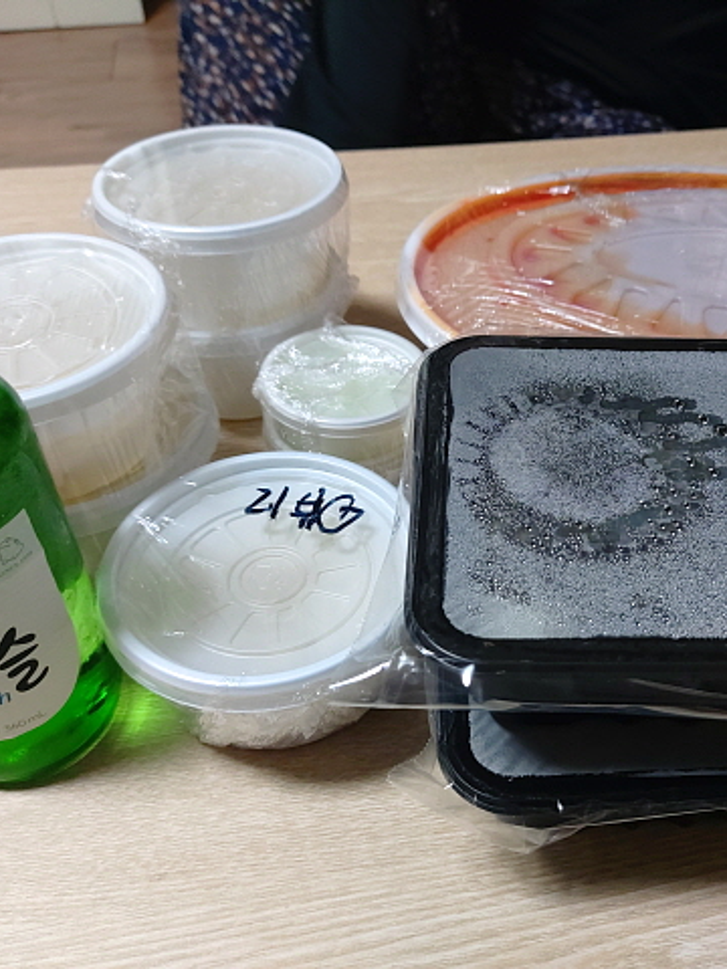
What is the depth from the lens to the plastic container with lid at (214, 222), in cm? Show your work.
Edge pixels: (95, 220), (348, 220)
True span across the view ≈ 11.7 cm
Span in pixels = 348 − 95 = 253 px
Focal length ≈ 930 px
Depth = focal length × true span / span in pixels = 930 × 11.7 / 253 = 43.0 cm
